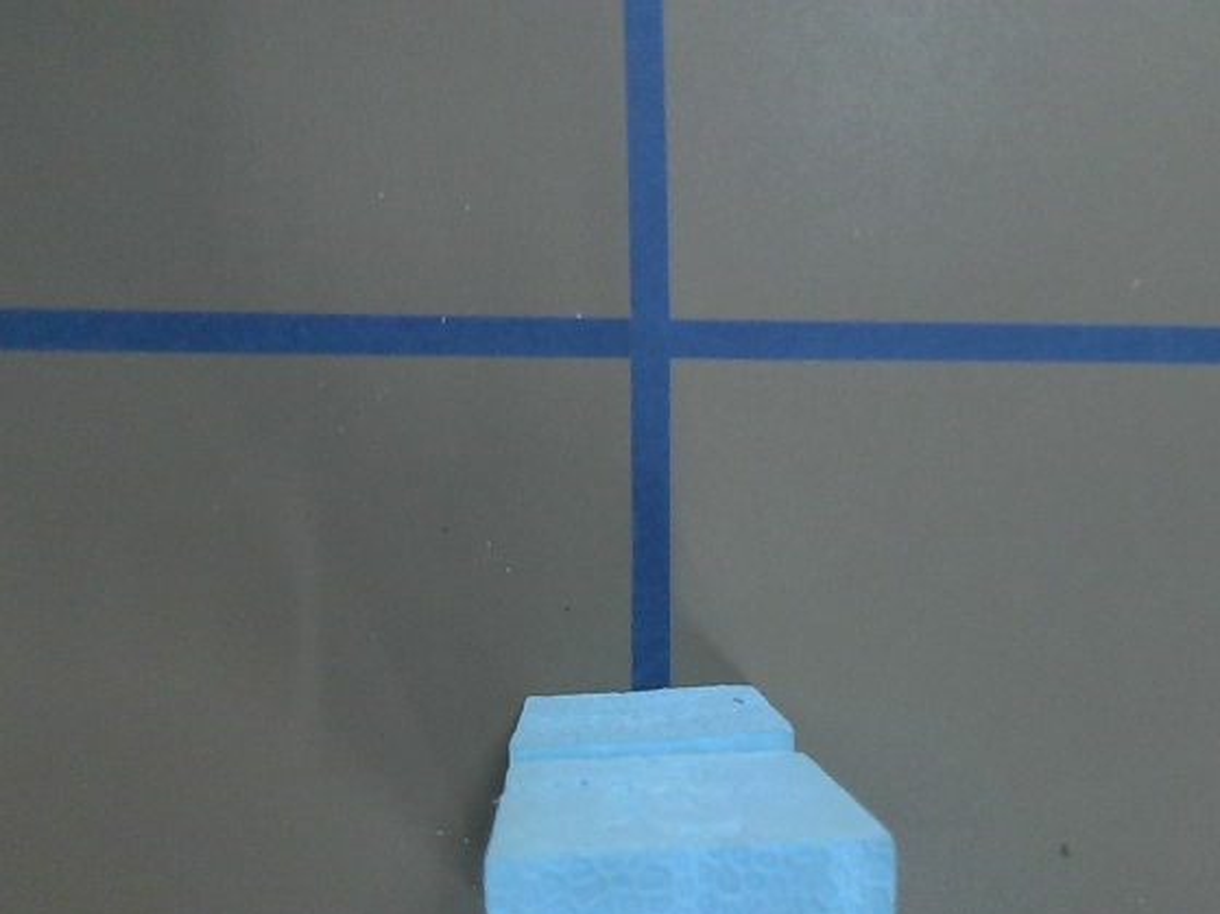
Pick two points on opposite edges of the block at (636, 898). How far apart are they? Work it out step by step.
Actual size ≈ 6.2 cm
Endpoints: (487, 898), (893, 898)
Size in the image = 893 - 487 = 406 px
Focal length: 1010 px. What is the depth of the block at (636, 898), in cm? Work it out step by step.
Distance = focal length · actual size / size in the image = 1010 · 6.2 / 406 = 15.4 cm
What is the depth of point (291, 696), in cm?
25.1
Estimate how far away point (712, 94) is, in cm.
26.0
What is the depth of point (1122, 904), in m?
0.28
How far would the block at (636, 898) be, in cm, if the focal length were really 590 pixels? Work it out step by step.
Distance = focal length · actual size / size in the image = 590 · 6.2 / 406 = 9.0 cm
